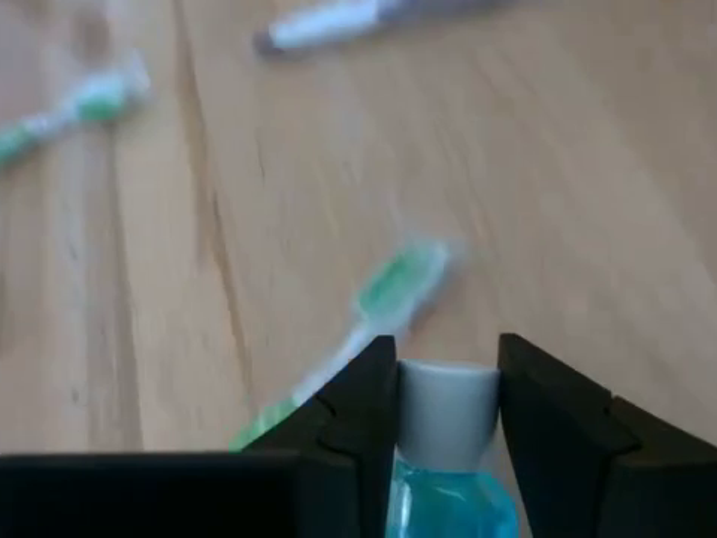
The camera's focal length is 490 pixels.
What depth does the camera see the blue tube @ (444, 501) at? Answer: about 9.2 cm
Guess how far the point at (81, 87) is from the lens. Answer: about 26.2 cm
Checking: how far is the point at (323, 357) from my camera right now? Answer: about 15.3 cm
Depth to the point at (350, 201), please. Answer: about 16.8 cm
